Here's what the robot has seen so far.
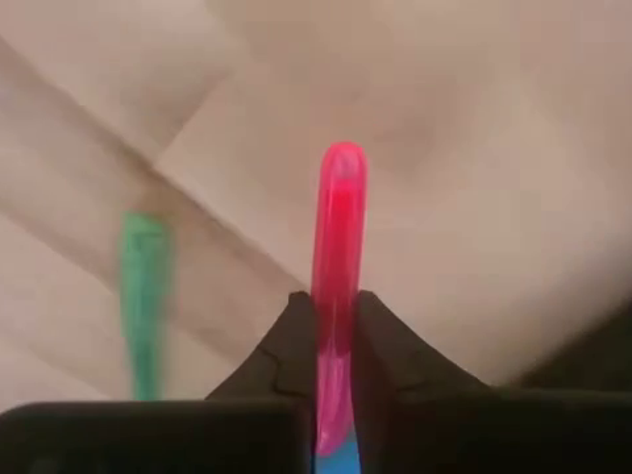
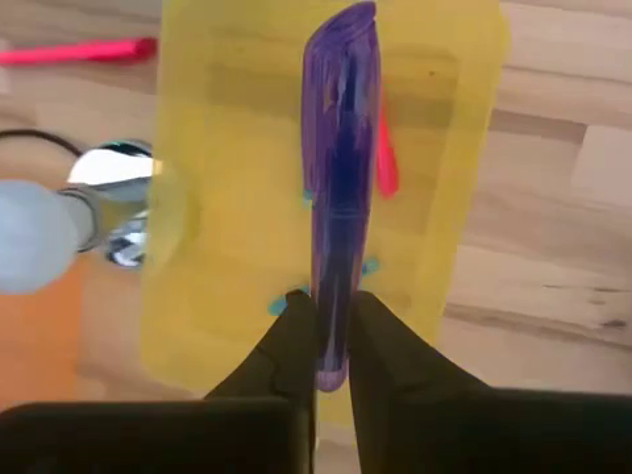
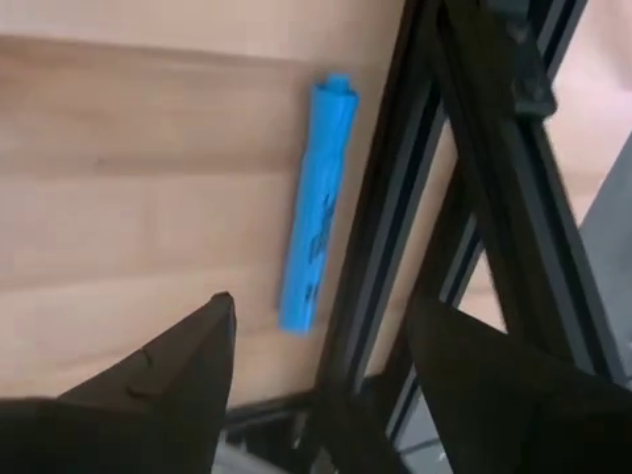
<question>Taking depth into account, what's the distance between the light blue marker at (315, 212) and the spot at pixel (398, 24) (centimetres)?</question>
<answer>They're about 8.2 centimeters apart.</answer>
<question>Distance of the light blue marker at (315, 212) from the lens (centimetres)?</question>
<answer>The light blue marker at (315, 212) sits about 18.5 centimeters away.</answer>
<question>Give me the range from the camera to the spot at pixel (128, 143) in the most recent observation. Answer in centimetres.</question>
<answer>Approximately 14.8 centimeters.</answer>
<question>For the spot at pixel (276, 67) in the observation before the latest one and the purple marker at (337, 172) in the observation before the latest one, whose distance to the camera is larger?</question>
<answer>It would be the spot at pixel (276, 67) in the observation before the latest one.</answer>
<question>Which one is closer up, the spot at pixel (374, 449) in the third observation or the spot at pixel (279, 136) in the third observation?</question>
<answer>It looks like the spot at pixel (279, 136) in the third observation is nearer.</answer>
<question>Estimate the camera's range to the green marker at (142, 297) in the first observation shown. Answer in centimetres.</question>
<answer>It's roughly 14.8 centimeters from the lens.</answer>
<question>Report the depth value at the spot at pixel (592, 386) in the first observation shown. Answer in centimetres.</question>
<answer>16.2 centimeters, roughly.</answer>
